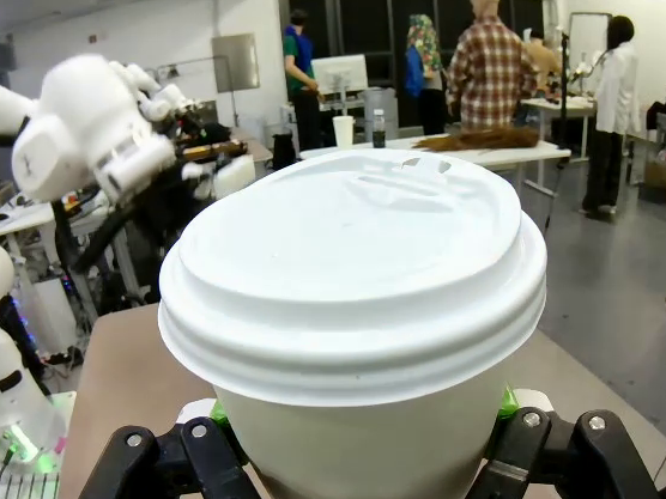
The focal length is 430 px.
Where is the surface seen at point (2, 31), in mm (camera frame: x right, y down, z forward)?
(-4729, -3105, 4359)

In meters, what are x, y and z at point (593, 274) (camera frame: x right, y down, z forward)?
(1.723, 0.168, 2.535)

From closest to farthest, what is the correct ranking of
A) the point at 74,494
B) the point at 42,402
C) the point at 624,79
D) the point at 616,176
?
the point at 74,494 → the point at 42,402 → the point at 624,79 → the point at 616,176

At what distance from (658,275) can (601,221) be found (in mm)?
932

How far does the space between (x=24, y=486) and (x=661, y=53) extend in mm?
6341

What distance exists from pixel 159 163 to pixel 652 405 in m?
2.085

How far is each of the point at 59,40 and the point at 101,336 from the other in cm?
614.0

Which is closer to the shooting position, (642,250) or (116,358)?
(116,358)

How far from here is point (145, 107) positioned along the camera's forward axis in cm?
199.2

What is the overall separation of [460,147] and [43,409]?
1951 mm

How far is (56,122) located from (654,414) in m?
2.181

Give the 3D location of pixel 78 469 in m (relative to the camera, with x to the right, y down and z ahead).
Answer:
(-0.361, 0.312, 0.489)

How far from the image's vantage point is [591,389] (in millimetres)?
546

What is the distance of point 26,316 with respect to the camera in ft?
7.000

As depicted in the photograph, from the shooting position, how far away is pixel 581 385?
0.559 meters

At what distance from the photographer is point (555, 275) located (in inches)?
102.07

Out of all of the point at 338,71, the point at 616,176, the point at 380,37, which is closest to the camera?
the point at 616,176

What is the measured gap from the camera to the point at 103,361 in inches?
28.16

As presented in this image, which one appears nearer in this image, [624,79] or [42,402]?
[42,402]

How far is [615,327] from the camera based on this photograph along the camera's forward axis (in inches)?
79.77

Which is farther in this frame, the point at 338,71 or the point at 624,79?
the point at 338,71

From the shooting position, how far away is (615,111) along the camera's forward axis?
2.883 metres

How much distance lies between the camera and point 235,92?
5962 millimetres
